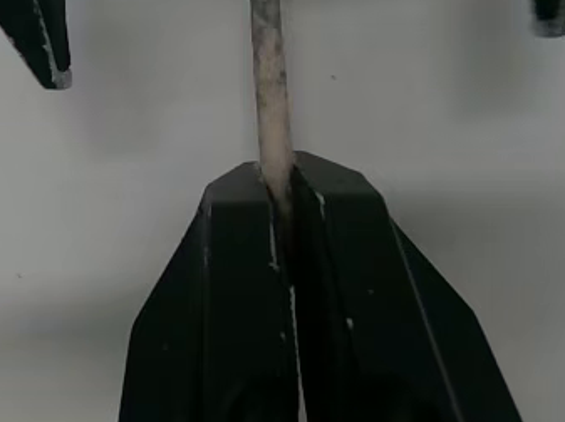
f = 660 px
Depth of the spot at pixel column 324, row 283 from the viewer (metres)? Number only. 0.071
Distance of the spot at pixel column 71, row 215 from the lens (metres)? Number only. 0.113
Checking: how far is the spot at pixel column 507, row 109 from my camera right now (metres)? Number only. 0.121
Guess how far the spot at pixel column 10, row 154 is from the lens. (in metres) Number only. 0.115
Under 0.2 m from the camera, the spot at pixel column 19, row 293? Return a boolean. true
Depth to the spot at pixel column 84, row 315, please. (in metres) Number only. 0.111
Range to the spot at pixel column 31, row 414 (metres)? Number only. 0.109
